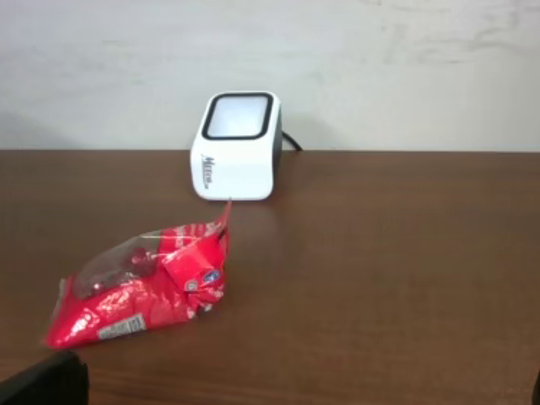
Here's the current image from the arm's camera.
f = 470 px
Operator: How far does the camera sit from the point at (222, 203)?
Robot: 529 millimetres
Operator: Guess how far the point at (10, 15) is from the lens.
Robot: 644 millimetres
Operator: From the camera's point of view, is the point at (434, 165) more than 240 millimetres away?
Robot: yes
